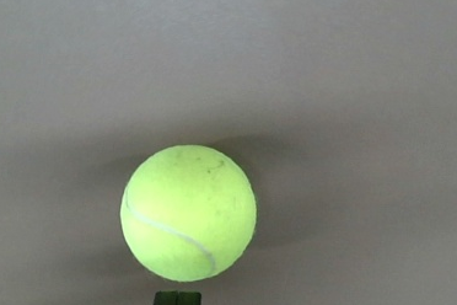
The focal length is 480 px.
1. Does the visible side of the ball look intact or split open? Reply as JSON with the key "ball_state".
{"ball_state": "intact"}
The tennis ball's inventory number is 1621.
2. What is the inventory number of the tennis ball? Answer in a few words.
Number 1621
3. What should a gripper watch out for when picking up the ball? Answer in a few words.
It can roll away; grip opposite sides.
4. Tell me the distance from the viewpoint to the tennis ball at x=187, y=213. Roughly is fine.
0.18 m
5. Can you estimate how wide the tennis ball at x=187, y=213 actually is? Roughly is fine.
0.06 m
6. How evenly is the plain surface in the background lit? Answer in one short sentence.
The surface is unevenly lit, with soft, darker shadows around the ball.
